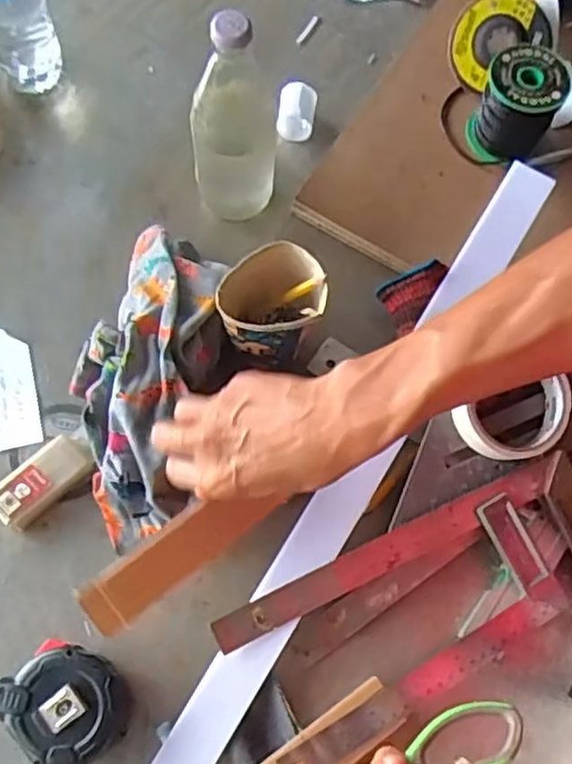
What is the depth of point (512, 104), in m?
0.580
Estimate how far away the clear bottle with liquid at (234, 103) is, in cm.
55.3
